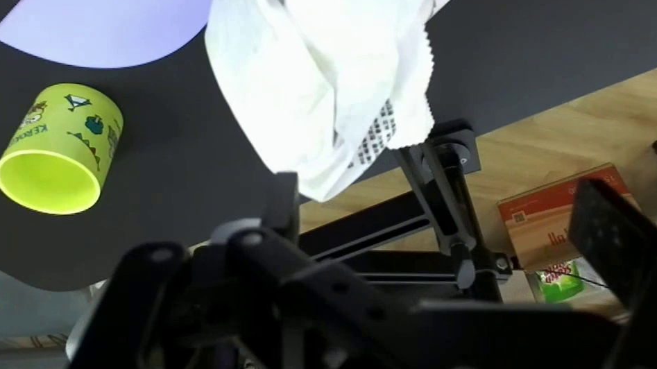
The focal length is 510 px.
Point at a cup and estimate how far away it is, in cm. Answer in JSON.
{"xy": [51, 168], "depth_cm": 49.7}
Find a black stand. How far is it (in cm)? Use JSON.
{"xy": [433, 207], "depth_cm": 33.3}
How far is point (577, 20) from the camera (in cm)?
50.0
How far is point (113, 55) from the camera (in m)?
0.483
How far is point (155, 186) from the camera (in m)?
0.614
